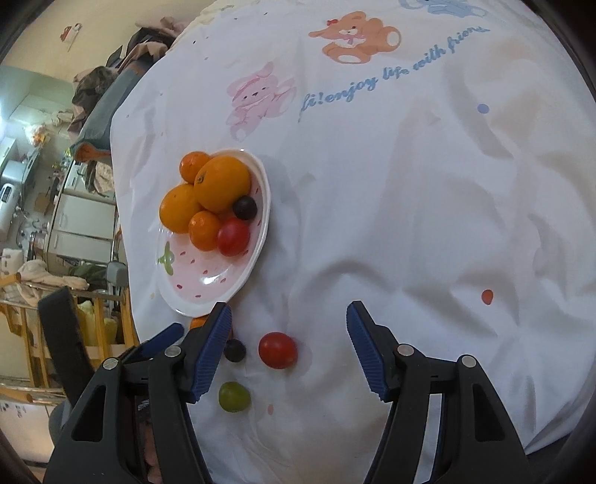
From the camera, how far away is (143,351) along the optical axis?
176mm

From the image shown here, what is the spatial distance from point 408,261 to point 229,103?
322mm

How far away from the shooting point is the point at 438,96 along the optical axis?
0.431ft

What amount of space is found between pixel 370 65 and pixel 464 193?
0.17m

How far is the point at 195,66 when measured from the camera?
1.233 ft

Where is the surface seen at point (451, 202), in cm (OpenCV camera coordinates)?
(10.7, -3.0, 12.2)

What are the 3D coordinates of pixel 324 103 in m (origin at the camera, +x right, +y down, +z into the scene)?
(0.034, -0.140, 0.189)

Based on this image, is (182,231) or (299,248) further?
(182,231)

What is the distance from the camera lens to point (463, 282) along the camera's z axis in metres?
0.11

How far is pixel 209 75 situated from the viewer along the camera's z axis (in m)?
0.33

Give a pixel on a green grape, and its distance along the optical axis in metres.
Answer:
(234, 397), 0.179 metres

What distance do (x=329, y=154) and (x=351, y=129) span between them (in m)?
0.03

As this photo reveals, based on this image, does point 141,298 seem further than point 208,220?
Yes

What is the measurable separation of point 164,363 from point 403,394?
83mm

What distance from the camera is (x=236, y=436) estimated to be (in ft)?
0.58

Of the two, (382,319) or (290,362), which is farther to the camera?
(290,362)

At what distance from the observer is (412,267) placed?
135mm

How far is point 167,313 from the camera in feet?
0.86

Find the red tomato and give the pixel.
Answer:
(278, 350)
